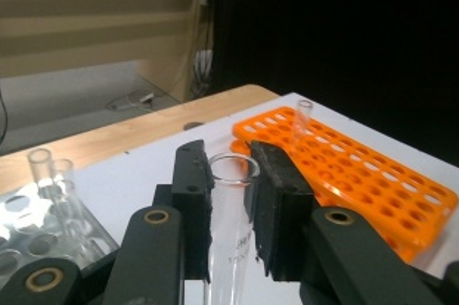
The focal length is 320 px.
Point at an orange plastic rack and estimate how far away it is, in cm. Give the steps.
Position in the image: (360, 181)
Edge pixels: (257, 115), (439, 232)
Apparent size = √((439 − 257)² + (232 − 115)²) = 216 px
Real size ≈ 24.4 cm
Distance = focal length × real size ÷ apparent size = 320 × 24.4 ÷ 216 = 36.1 cm
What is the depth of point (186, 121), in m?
0.551
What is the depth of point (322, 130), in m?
0.433
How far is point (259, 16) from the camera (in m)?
1.363
